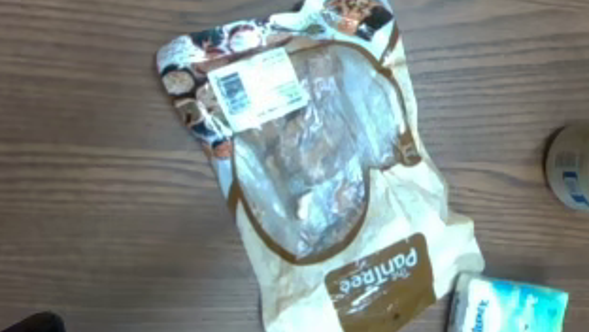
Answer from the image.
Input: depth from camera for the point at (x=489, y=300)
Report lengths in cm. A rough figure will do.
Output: 40 centimetres.
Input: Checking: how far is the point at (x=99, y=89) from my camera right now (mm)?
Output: 390 millimetres.
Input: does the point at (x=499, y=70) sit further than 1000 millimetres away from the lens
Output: No.
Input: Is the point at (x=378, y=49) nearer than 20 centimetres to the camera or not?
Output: No.
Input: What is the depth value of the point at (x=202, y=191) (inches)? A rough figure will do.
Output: 16 inches.
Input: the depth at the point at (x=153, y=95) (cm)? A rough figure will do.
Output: 39 centimetres.
